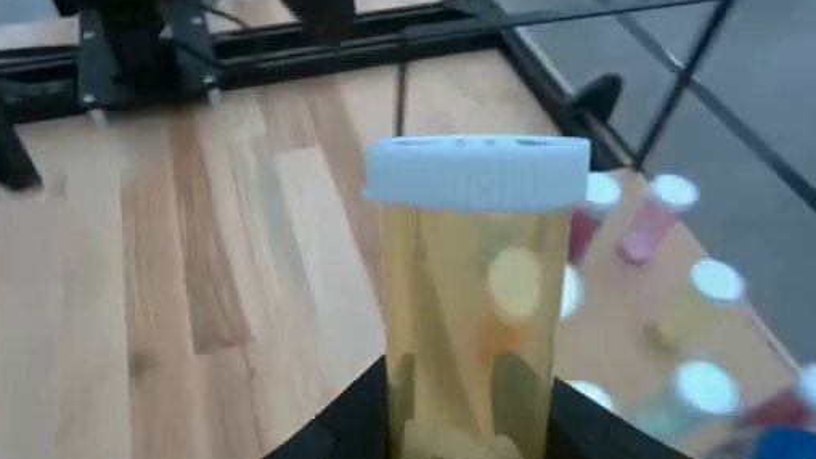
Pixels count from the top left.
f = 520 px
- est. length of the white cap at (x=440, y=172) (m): 0.028
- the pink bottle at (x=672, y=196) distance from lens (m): 0.313
